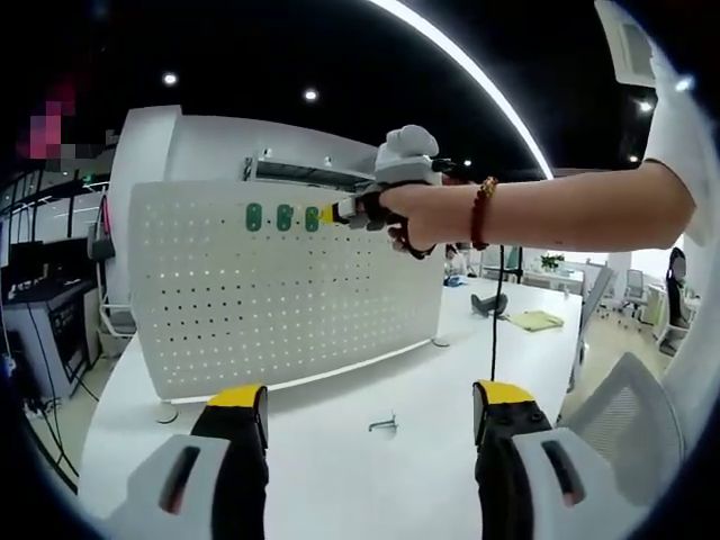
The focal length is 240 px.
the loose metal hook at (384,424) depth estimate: 324mm
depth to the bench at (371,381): 455mm
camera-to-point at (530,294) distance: 1328mm
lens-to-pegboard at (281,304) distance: 390mm
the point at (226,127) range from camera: 2072mm
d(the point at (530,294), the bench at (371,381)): 1405mm
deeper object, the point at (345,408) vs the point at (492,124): the point at (492,124)
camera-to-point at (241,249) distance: 336mm
